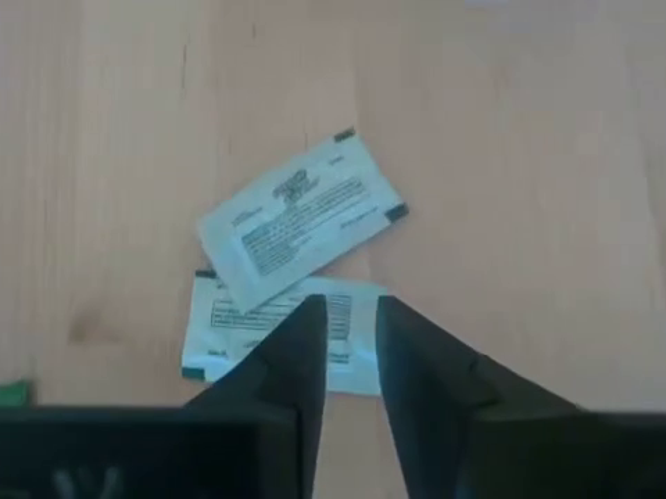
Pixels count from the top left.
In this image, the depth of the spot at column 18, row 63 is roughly 14.8 centimeters.
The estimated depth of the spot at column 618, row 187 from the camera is 15.2 centimeters.
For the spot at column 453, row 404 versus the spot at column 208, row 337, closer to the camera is the spot at column 453, row 404.
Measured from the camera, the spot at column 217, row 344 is 13.7 centimeters away.
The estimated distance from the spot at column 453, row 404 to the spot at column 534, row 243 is 9.9 centimeters.
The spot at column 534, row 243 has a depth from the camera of 14.7 centimeters.
